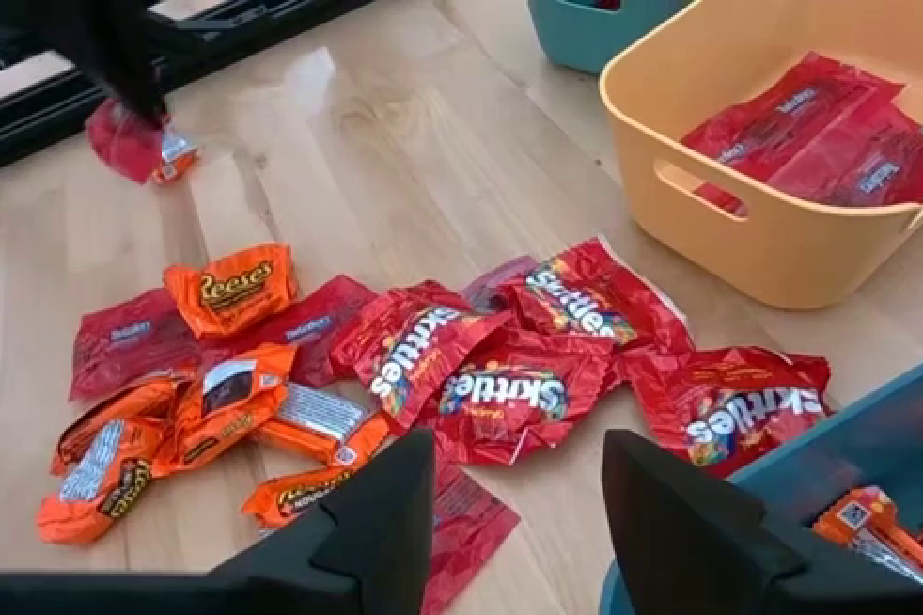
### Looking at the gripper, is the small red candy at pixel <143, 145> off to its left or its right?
left

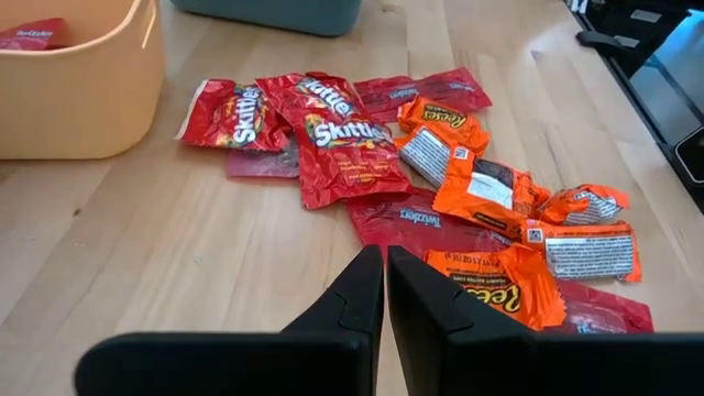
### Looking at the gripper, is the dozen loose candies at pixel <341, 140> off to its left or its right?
left

